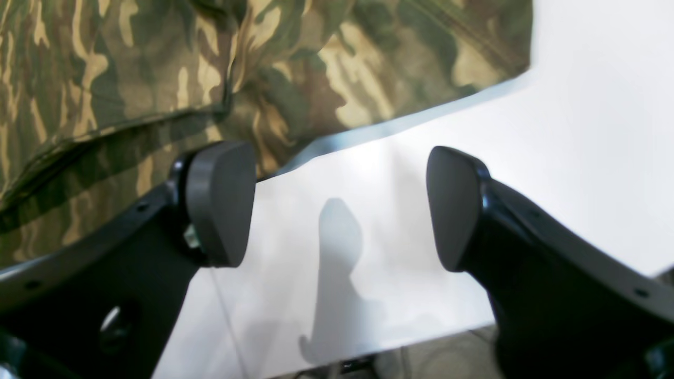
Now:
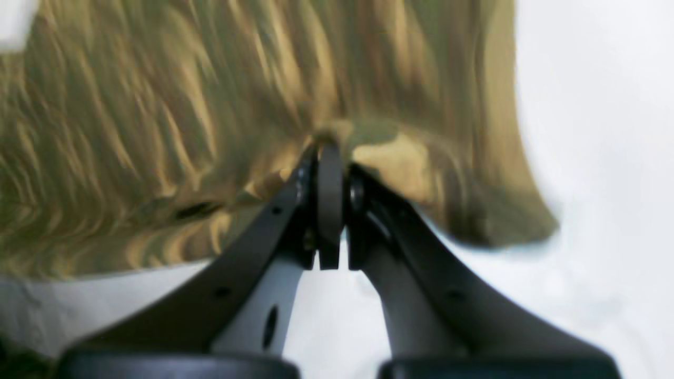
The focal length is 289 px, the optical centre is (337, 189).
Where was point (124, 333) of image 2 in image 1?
on the gripper
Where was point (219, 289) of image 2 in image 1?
on the gripper
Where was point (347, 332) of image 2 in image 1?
[314, 215]
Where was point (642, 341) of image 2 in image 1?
[653, 81]
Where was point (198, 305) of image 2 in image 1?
on the gripper
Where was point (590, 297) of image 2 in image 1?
[579, 50]
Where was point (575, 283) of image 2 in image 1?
[559, 40]
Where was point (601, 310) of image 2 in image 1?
[596, 60]
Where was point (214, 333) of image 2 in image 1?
on the gripper
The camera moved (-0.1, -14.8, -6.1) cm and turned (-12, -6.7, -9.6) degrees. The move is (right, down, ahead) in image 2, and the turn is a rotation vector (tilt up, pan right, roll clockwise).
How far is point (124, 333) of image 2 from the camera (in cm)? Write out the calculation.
In image 1: it moves with the camera, so can't triangulate
Depth ≈ 4.5 cm
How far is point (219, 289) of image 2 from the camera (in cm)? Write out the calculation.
In image 1: it moves with the camera, so can't triangulate
Depth ≈ 5.7 cm
